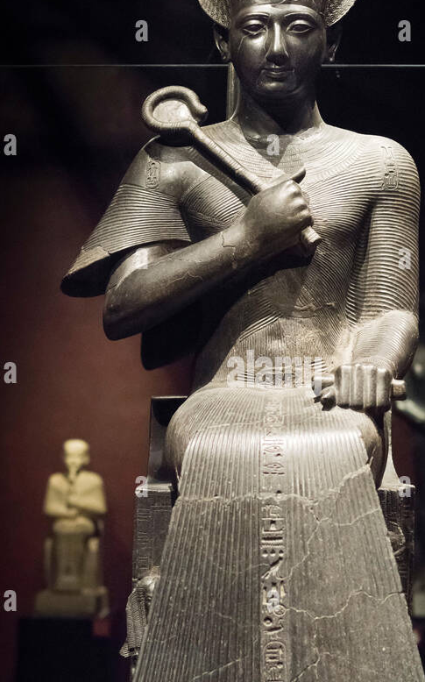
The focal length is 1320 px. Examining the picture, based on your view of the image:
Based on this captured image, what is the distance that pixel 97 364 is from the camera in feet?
17.1

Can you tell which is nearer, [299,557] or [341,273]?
[299,557]

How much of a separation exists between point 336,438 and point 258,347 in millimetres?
526

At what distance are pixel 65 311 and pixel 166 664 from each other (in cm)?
236

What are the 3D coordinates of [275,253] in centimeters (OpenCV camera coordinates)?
(18, -24, 373)

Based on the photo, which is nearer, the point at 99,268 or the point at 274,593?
the point at 274,593

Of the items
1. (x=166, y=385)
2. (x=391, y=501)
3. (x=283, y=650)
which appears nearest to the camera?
(x=283, y=650)

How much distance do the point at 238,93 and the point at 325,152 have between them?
1.13 feet

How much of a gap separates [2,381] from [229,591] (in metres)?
2.27

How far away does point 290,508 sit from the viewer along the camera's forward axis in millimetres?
3275

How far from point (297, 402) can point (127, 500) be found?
181cm

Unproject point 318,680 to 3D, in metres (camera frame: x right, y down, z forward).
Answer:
(0.25, 0.80, 3.09)

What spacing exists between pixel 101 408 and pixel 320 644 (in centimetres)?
226

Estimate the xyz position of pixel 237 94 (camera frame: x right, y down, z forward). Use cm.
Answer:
(8, -76, 414)

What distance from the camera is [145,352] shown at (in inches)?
161

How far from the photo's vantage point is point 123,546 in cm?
541

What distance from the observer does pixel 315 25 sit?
389cm

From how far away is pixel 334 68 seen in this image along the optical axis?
4.67m

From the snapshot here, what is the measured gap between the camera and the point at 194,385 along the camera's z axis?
4.00 meters

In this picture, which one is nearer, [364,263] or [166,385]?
[364,263]

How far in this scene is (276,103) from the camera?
156 inches

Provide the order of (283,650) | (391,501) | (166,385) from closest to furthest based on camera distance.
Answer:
(283,650)
(391,501)
(166,385)

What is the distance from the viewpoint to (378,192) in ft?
12.8
